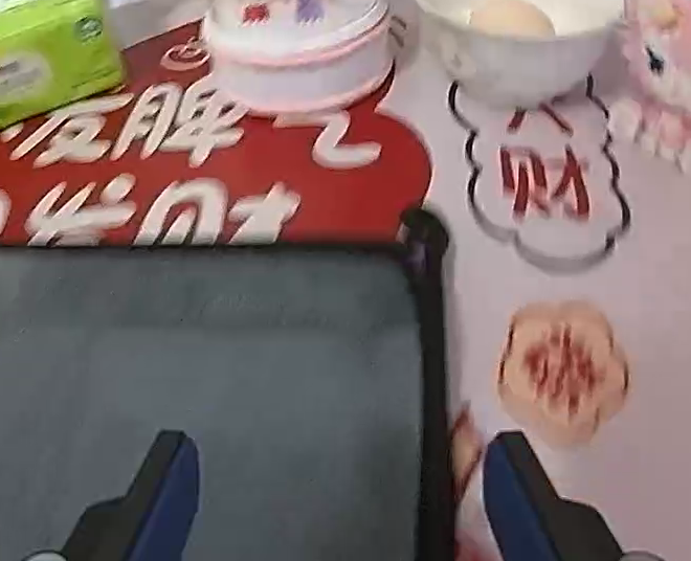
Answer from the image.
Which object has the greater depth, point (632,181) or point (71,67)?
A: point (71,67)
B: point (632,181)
A
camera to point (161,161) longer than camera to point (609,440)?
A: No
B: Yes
B
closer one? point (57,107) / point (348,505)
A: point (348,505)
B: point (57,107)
A
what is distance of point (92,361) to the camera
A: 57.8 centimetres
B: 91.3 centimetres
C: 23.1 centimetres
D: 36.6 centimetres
C
